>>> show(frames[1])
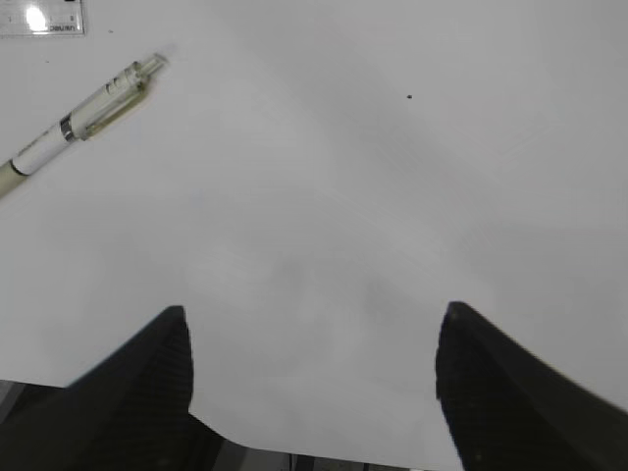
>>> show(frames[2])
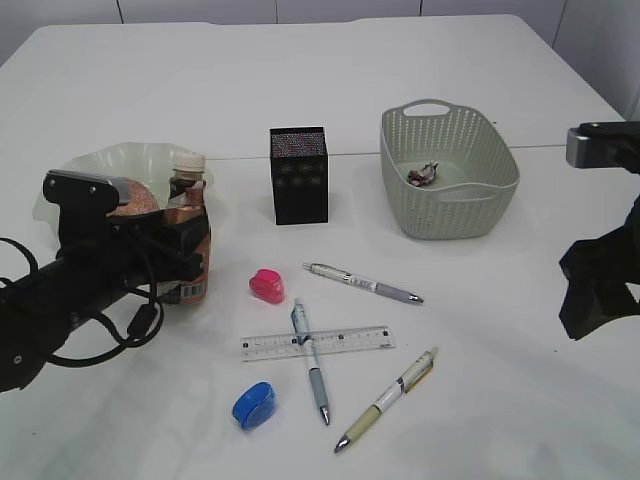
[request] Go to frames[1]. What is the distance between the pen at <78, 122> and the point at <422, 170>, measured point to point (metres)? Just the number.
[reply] 0.175
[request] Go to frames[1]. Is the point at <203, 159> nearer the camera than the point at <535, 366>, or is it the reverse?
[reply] point at <535, 366>
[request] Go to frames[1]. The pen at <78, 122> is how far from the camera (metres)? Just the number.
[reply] 0.244
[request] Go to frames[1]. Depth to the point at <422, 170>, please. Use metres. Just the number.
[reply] 0.247
